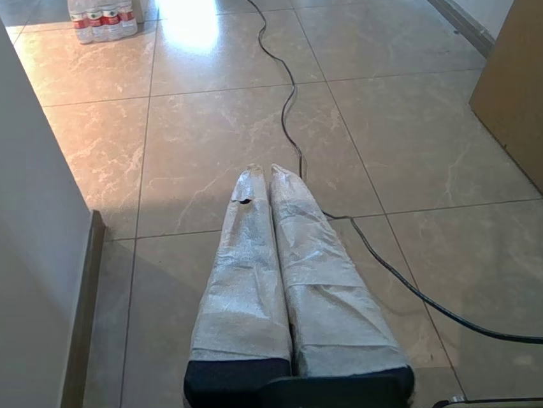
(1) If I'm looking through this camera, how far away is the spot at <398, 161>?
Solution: 1175 millimetres
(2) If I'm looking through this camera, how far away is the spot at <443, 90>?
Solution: 1417 millimetres
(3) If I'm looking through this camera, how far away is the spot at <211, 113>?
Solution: 1315 millimetres
